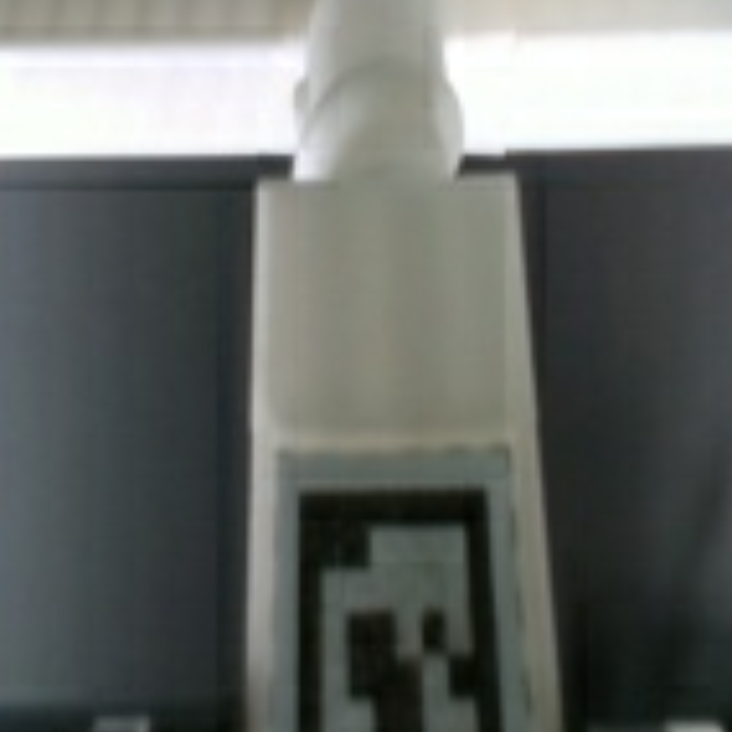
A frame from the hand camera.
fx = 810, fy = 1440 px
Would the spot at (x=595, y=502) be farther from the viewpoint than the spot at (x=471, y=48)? Yes.
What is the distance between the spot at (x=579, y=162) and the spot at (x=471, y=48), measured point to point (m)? 0.071
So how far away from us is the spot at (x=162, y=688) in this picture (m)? 0.416
